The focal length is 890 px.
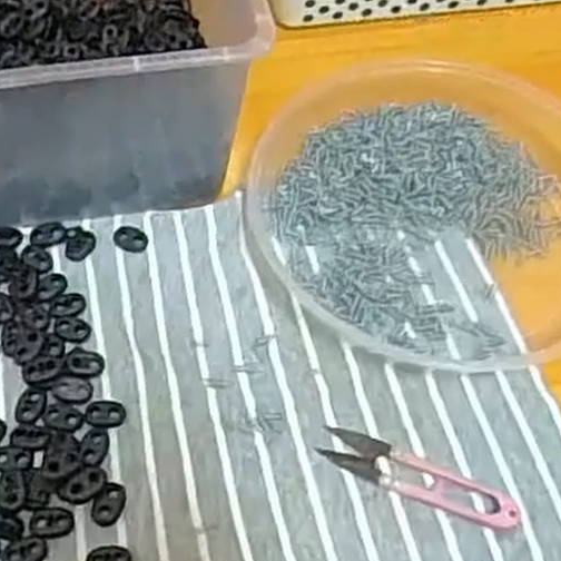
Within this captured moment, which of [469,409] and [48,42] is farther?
[48,42]

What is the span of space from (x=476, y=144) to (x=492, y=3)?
15.0cm

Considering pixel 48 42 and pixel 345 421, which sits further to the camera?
pixel 48 42

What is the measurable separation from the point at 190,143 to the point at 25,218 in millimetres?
116

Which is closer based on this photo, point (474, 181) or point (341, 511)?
point (341, 511)

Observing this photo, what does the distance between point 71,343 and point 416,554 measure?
216 millimetres

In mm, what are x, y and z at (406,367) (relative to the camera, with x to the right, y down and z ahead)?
(71, 49, 512)

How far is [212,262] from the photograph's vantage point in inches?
21.28

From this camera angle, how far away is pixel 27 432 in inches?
18.61

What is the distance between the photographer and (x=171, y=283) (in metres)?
0.53

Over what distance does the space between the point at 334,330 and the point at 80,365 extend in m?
0.15

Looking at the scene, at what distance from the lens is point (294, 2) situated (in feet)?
2.12

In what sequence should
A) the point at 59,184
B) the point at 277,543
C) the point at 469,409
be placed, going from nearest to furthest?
the point at 277,543 → the point at 469,409 → the point at 59,184

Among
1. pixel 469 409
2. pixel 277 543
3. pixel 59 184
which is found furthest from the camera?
pixel 59 184

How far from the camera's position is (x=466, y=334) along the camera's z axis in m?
0.53

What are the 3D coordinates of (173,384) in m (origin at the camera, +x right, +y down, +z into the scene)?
(-0.060, 0.057, 0.495)

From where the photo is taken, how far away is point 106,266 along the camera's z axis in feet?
1.77

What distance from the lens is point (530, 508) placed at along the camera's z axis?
46.9 cm

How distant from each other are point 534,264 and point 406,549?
19.9cm

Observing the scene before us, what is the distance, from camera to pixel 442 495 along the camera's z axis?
0.47 metres

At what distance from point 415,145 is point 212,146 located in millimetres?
135

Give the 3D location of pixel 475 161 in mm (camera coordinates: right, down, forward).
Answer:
(128, -78, 591)

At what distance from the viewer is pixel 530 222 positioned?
0.57 m
